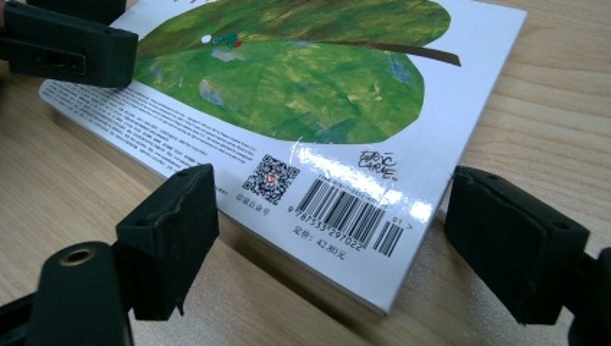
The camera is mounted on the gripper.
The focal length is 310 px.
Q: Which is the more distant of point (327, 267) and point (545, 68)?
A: Point (545, 68)
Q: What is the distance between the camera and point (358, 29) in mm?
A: 129 millimeters
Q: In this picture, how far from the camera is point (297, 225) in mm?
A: 90 millimeters
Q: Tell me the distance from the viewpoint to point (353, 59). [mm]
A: 119 millimeters
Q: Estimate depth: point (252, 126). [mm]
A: 109 millimeters
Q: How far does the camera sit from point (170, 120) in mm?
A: 120 millimeters
